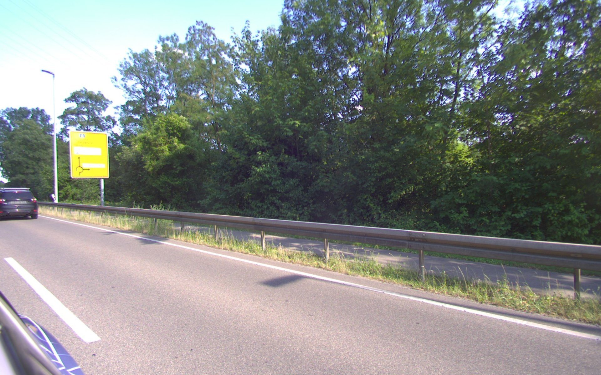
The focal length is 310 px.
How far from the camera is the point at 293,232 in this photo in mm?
7008

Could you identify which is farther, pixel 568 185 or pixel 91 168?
pixel 91 168

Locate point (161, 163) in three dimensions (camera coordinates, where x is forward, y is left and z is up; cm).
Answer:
(1723, 740, 122)

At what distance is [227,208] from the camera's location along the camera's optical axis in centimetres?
1466

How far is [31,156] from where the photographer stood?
5323cm

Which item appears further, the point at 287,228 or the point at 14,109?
the point at 14,109

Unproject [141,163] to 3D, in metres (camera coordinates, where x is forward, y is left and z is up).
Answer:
(20.33, 10.06, 1.43)

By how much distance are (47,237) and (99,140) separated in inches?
631

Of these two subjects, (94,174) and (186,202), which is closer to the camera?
(186,202)

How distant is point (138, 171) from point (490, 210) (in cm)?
1998

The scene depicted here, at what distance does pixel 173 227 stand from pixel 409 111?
30.1 ft

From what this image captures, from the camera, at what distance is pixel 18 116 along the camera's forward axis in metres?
75.3

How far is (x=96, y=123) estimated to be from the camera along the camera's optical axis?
4669 cm

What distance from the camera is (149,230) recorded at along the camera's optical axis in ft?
36.4

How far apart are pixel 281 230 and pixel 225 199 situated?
9.19 meters

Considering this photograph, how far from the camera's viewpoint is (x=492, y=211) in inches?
365

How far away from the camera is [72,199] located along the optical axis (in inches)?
1483

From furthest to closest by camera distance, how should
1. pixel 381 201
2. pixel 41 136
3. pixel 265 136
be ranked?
pixel 41 136 → pixel 265 136 → pixel 381 201

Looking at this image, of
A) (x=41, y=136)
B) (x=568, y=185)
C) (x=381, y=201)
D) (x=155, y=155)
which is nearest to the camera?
(x=568, y=185)

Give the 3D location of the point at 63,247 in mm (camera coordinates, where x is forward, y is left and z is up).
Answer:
(8447, 6283, -1595)

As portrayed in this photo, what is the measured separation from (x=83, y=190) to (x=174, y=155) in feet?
87.5

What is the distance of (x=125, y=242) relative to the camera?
9134 mm

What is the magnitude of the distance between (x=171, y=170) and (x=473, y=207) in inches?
643
